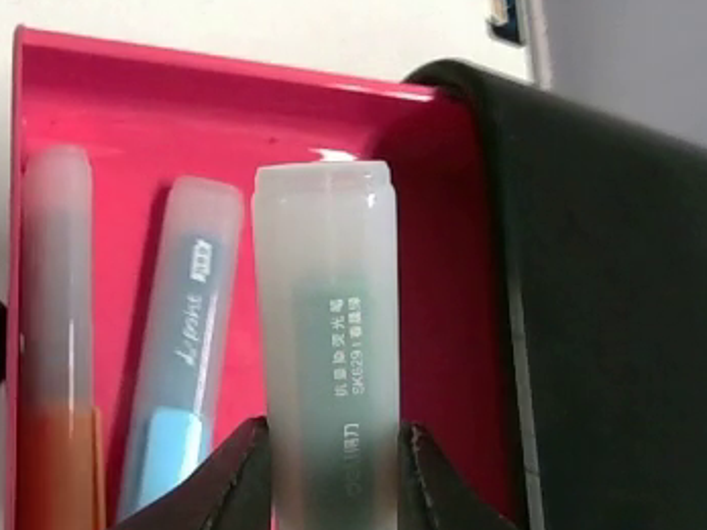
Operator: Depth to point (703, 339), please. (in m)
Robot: 0.294
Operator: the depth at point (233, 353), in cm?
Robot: 25.3
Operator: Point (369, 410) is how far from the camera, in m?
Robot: 0.130
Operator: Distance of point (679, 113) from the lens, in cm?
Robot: 51.2
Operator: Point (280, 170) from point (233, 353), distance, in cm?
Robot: 13.5
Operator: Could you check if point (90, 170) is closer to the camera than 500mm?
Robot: yes
